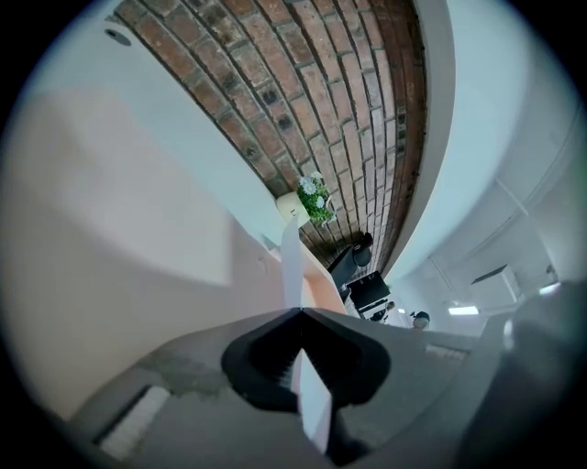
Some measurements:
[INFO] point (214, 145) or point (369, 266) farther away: point (369, 266)
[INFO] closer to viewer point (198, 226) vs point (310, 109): point (198, 226)
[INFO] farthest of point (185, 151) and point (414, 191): point (414, 191)
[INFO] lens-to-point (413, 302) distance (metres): 2.75
